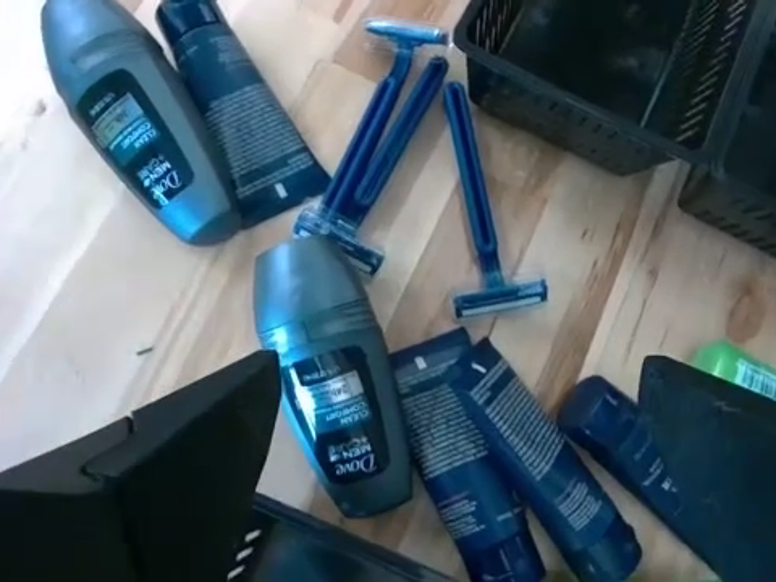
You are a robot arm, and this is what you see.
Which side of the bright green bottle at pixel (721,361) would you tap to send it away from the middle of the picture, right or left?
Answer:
left
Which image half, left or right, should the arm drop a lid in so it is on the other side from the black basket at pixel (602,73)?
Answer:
left
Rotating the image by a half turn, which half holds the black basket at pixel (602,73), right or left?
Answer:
left
